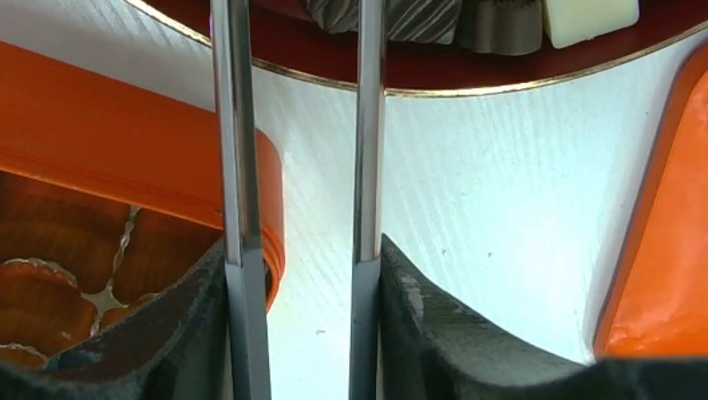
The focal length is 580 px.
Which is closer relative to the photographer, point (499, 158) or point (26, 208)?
point (26, 208)

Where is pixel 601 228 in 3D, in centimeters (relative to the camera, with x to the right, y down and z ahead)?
(10.5, 1.2, 25.5)

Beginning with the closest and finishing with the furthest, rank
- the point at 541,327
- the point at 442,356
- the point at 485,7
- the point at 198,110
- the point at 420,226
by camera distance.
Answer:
1. the point at 442,356
2. the point at 485,7
3. the point at 198,110
4. the point at 420,226
5. the point at 541,327

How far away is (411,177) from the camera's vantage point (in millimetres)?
228

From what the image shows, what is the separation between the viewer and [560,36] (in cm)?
17.9

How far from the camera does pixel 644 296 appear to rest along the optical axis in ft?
0.91

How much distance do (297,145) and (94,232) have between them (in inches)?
3.03

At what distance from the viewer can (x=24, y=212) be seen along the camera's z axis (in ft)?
0.59

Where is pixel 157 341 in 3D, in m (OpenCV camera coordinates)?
(-0.027, 0.019, 0.079)

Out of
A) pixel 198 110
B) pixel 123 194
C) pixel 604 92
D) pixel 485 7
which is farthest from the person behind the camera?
pixel 604 92

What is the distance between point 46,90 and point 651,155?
0.22 m

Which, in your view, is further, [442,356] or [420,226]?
[420,226]

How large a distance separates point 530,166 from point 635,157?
4.2 cm

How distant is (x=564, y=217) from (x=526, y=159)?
36 mm

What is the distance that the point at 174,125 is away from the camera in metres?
0.18

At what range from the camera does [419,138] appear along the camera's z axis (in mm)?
218

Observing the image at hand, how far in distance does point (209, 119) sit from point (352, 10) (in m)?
0.06

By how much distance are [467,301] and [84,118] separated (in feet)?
0.60

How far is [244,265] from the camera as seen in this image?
0.347 feet

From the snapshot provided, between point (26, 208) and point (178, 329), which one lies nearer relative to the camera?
point (178, 329)

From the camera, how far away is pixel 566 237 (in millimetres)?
256

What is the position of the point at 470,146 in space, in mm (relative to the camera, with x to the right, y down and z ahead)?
(44, -21, 223)

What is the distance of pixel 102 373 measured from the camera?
0.207ft
